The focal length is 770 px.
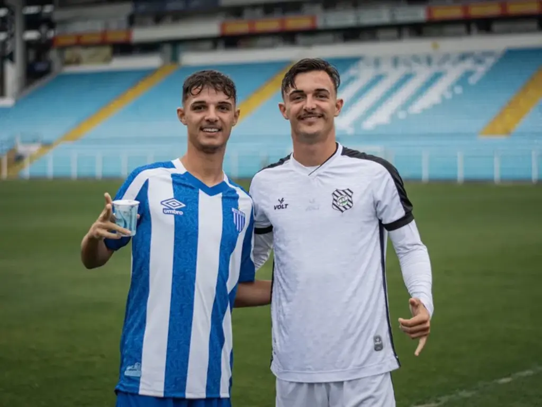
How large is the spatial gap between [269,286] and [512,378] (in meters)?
2.72

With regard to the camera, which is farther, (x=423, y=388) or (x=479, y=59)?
(x=479, y=59)

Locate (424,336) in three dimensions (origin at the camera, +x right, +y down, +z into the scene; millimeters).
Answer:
(572, 496, 2857)

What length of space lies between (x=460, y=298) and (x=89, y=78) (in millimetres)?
33448

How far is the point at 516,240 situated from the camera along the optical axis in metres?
11.8

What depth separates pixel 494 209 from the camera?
52.3 ft

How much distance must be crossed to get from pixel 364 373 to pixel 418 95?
1097 inches

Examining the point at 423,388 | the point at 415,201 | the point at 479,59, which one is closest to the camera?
the point at 423,388

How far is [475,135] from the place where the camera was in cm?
2641

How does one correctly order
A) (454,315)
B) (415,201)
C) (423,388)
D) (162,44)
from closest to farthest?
(423,388), (454,315), (415,201), (162,44)

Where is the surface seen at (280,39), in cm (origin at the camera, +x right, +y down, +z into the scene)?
(48, -795, 3719)

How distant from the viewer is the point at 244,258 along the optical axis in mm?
3109

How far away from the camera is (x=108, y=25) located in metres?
39.5

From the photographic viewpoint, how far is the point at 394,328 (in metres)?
6.69

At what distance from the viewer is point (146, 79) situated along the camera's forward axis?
37.1 meters

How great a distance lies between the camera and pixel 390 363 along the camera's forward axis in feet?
9.57

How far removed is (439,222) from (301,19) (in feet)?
75.4

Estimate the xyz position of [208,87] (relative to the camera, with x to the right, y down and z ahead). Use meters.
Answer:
(-0.25, -0.46, 3.00)

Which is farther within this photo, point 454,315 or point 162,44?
point 162,44

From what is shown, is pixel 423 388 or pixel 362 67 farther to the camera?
pixel 362 67

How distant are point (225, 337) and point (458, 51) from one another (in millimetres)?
30965

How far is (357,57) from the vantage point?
34.0m

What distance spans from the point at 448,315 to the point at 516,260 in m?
3.28
